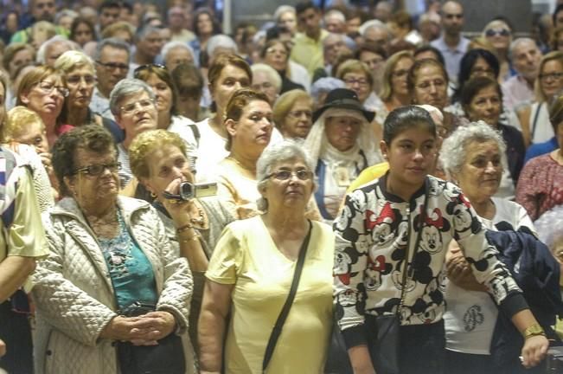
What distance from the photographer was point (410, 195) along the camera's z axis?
10906 mm

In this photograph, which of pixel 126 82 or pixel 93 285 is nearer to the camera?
pixel 93 285

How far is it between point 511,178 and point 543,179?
173 centimetres

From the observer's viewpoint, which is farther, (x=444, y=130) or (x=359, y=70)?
(x=359, y=70)

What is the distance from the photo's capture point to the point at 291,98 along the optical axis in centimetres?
1650

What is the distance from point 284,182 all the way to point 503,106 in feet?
22.7

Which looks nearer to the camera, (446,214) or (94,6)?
(446,214)

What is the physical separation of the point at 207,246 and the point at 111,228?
983mm

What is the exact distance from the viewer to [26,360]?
470 inches

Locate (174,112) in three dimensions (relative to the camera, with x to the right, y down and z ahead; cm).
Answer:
(-66, -46, 1590)

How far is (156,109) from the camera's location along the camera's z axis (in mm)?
14469

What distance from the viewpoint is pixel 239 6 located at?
3078 cm

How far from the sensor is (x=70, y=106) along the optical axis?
50.4 feet

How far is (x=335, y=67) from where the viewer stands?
2105 centimetres

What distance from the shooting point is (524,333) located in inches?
437

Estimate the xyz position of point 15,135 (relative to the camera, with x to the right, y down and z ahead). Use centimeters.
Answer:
(-136, -26, 1319)

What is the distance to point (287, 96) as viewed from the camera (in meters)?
16.6

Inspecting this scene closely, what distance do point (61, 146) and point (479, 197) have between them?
2169 mm

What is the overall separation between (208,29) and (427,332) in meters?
16.4

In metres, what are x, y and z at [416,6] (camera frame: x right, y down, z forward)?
(1.76, -2.36, 33.81)

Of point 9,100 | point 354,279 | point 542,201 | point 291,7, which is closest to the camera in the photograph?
point 354,279

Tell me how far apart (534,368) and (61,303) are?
81.5 inches

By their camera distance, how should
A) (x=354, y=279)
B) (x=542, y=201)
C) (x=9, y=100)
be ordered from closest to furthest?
(x=354, y=279) → (x=542, y=201) → (x=9, y=100)
